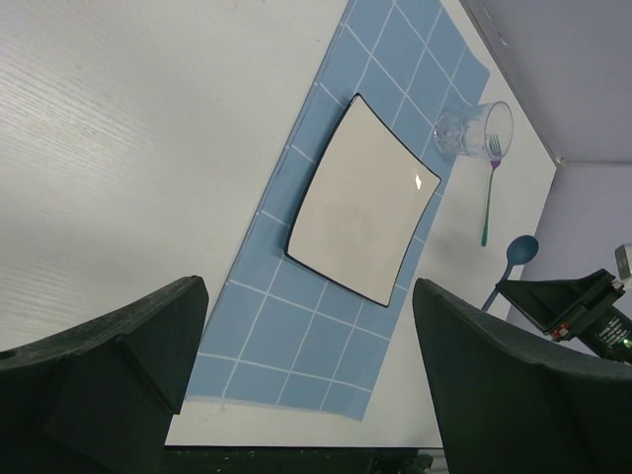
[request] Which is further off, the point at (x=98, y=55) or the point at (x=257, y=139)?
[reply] point at (x=257, y=139)
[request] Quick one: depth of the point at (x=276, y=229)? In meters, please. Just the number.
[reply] 0.442
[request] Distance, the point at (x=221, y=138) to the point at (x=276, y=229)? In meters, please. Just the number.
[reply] 0.117
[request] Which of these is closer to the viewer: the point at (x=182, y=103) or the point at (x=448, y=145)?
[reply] point at (x=182, y=103)
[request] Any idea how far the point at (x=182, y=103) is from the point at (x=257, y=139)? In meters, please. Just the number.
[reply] 0.084
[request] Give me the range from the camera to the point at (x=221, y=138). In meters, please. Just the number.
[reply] 0.383
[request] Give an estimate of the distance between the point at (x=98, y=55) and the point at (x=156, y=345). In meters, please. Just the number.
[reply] 0.299
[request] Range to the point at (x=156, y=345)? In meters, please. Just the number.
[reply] 0.104
